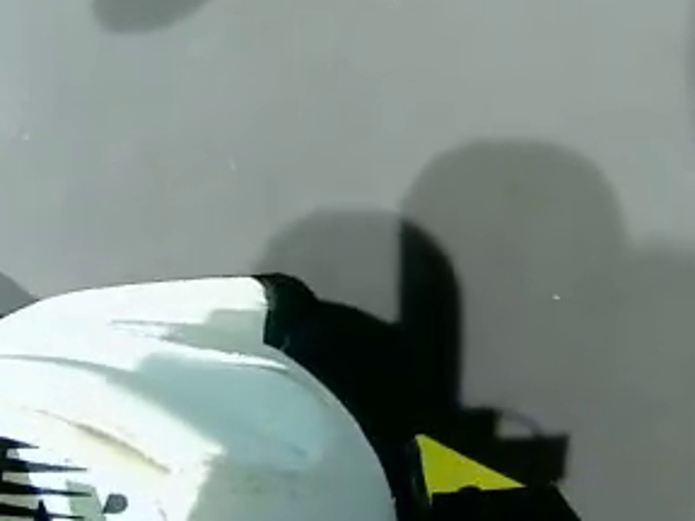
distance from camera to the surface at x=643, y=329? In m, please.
0.149 m.
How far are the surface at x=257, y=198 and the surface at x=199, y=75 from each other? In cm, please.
5.4 cm.
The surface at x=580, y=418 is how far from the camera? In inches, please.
6.0 in.
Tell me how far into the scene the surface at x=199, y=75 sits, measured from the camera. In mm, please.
177 mm.
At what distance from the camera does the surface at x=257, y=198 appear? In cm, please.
17.2 cm.
